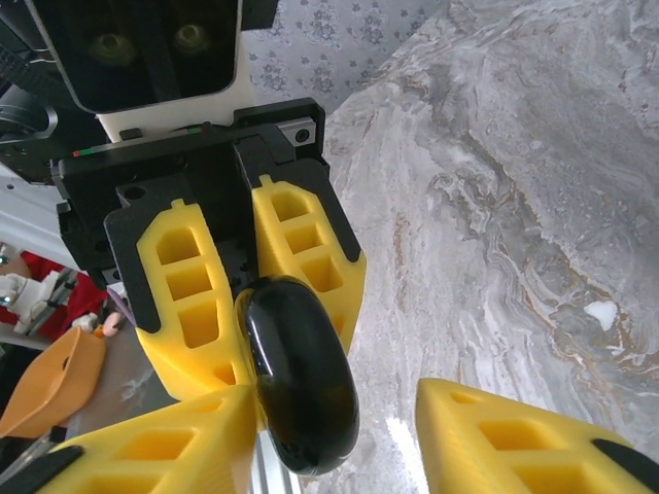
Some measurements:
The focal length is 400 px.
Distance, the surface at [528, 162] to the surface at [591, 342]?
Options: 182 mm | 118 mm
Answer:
182 mm
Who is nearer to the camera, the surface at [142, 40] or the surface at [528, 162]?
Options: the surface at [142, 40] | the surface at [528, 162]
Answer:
the surface at [142, 40]
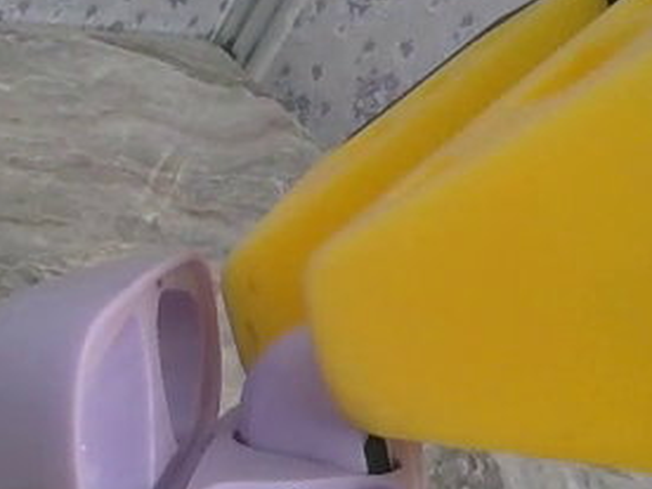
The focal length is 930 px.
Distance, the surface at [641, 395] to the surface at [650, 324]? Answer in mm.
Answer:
5 mm
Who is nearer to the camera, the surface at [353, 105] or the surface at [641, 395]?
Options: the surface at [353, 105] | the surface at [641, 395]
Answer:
the surface at [641, 395]
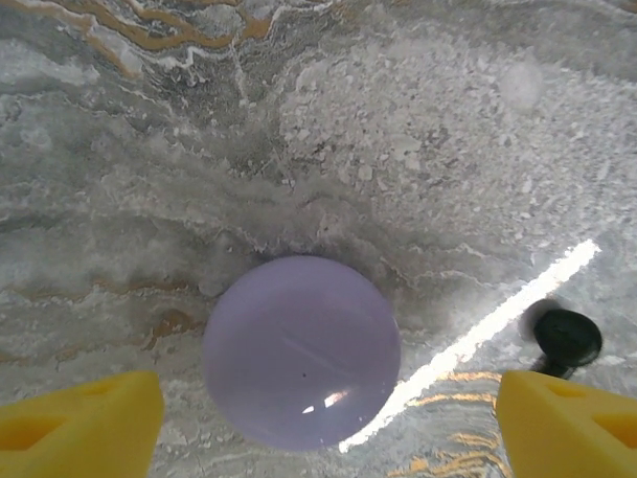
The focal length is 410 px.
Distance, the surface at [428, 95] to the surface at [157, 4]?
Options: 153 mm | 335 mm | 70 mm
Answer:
70 mm
